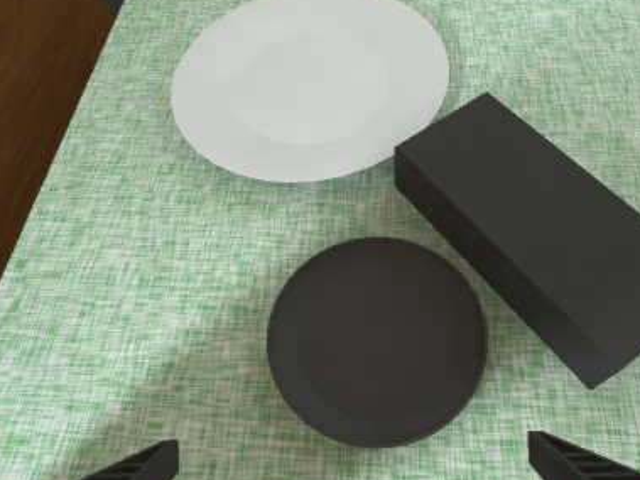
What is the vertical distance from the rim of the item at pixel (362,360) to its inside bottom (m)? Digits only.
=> 0.014
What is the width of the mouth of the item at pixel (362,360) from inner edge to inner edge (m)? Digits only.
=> 0.145
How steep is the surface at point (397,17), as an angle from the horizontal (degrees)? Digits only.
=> 18
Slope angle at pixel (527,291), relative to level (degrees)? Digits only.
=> 89
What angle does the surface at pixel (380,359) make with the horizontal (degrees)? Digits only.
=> 0
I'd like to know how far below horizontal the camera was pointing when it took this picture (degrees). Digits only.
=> 58
